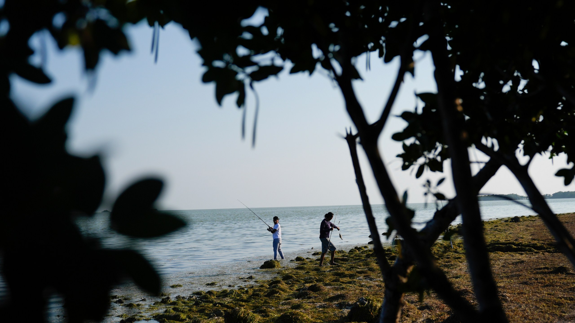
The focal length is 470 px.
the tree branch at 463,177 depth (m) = 3.4
